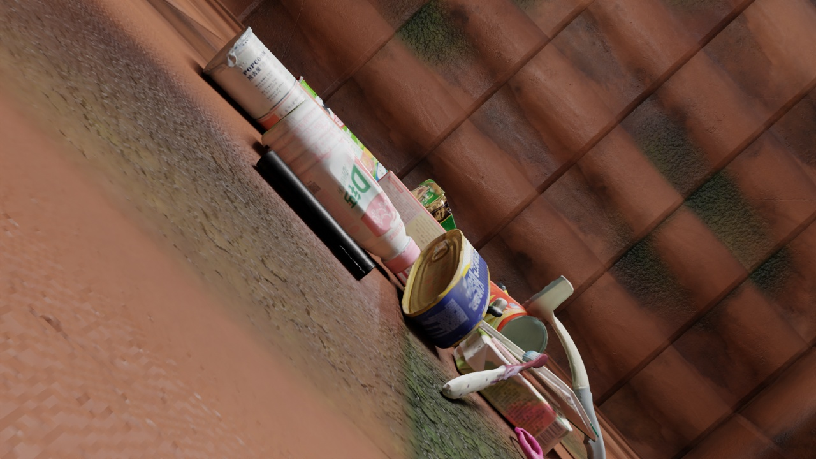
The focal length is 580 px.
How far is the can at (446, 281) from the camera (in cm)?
57.5
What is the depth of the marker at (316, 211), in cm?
49.0
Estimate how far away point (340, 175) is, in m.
0.565
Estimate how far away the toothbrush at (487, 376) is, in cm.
49.8
